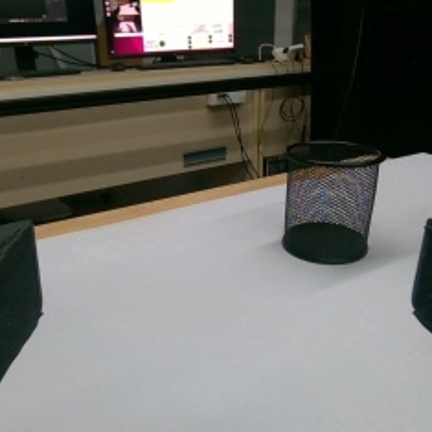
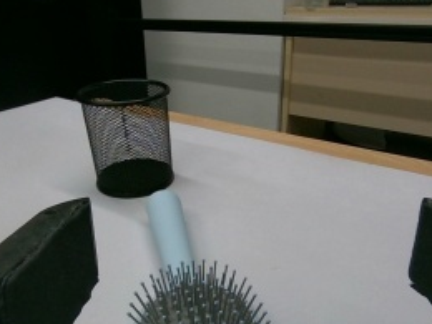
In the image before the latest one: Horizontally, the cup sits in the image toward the right.
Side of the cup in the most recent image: left.
